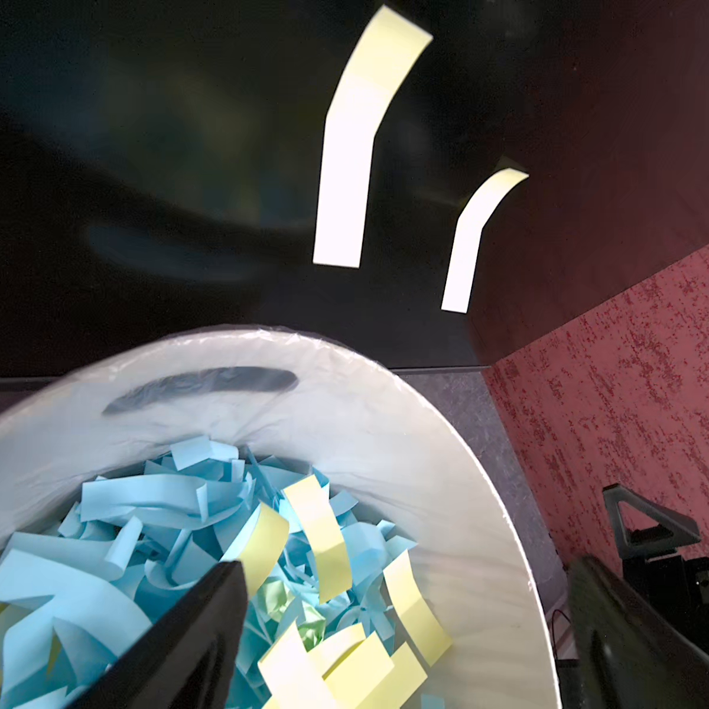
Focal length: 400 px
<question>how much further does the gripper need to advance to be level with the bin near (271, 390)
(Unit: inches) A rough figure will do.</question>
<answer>5 inches</answer>
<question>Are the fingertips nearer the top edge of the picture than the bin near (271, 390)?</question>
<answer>no</answer>
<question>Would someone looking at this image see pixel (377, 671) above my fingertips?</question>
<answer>no</answer>
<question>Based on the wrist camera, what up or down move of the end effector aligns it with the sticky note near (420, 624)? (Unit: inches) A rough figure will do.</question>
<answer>down: 7 inches</answer>
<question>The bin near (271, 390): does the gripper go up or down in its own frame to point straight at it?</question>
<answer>down</answer>
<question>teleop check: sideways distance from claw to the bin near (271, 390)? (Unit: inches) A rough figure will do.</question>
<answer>left: 3 inches</answer>
